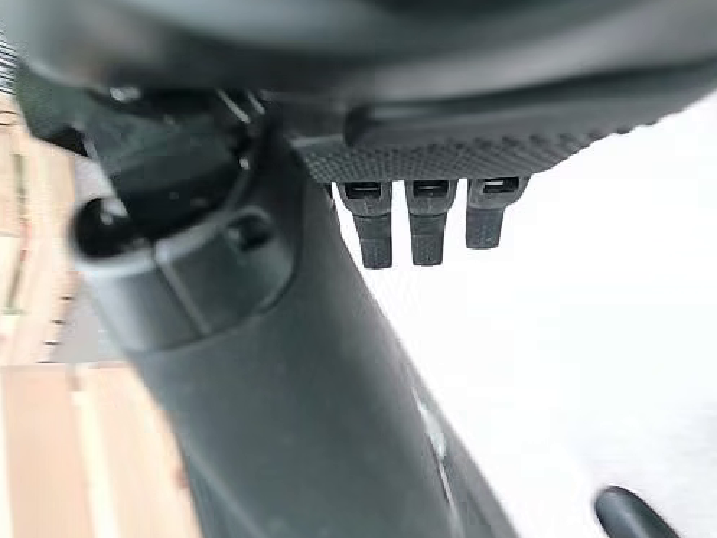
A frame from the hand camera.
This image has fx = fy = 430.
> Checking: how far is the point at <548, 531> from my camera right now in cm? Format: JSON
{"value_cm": 55.4}
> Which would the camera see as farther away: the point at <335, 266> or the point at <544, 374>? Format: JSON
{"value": "point at <544, 374>"}
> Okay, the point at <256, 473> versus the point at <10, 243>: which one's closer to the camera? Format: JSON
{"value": "point at <256, 473>"}
